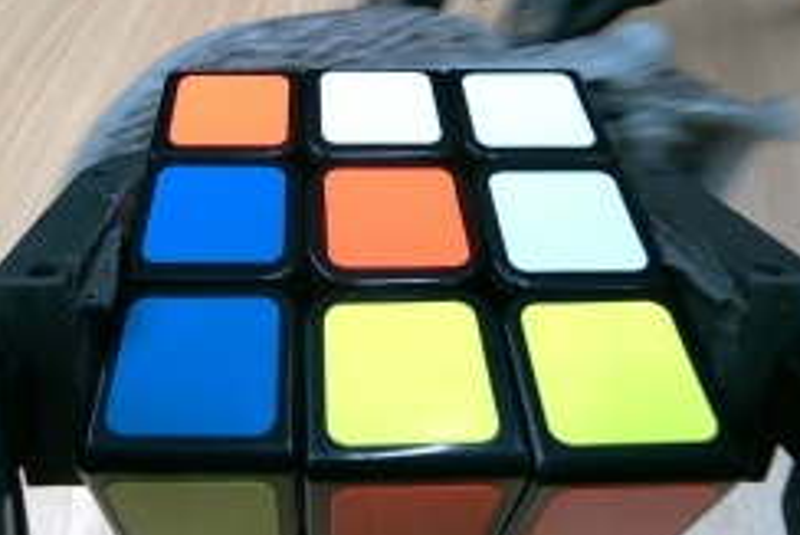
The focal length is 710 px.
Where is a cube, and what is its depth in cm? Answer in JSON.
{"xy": [398, 270], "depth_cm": 7.8}
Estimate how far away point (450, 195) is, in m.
0.084
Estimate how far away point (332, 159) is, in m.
0.087
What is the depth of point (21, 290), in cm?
6.9
